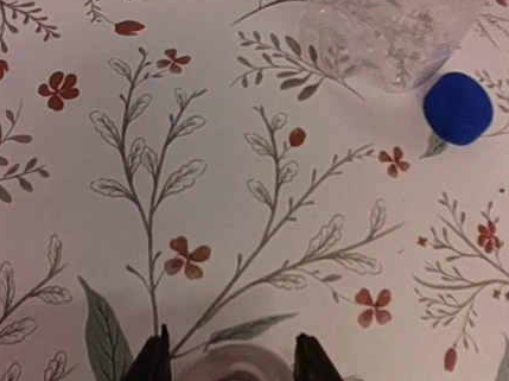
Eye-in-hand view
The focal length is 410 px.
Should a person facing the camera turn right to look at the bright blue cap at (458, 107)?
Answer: No.
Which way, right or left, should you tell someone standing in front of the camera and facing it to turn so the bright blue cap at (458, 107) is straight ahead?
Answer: Left.
